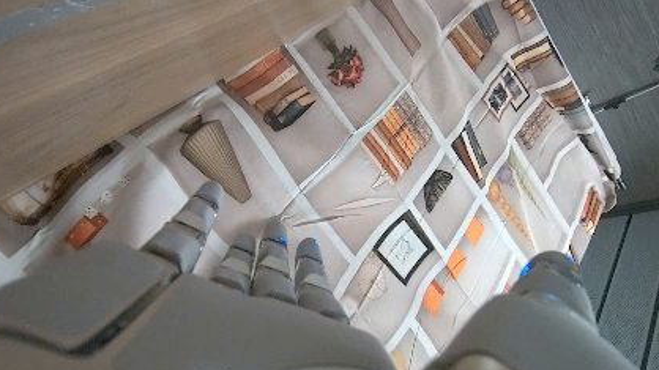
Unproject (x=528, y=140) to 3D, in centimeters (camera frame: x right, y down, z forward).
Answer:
(52.6, -10.3, 96.9)

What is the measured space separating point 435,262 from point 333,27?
47.6 cm

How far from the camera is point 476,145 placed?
33.65 inches

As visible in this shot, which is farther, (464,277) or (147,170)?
(464,277)

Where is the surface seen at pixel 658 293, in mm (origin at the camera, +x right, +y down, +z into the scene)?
(1413, 440, 1545)

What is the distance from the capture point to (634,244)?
1834mm

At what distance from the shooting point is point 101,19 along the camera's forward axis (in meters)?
0.252

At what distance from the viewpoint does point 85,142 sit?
398mm

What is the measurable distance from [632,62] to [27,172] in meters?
2.283

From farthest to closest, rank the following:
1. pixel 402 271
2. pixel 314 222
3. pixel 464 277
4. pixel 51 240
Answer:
pixel 464 277
pixel 402 271
pixel 314 222
pixel 51 240

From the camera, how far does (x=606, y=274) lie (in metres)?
1.775

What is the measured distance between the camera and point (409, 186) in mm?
715

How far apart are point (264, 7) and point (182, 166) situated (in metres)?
0.220

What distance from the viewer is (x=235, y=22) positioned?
0.417 metres

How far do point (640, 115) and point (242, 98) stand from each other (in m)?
2.092

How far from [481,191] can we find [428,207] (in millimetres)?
179

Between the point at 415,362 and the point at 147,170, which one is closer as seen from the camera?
the point at 147,170

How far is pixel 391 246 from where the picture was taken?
669 mm

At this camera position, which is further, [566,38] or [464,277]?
[566,38]

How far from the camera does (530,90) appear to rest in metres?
1.018

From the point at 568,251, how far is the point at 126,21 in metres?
1.086

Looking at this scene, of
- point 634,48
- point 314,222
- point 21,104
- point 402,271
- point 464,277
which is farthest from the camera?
point 634,48

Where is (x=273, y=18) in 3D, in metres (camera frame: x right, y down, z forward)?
(-0.077, -0.206, 0.490)
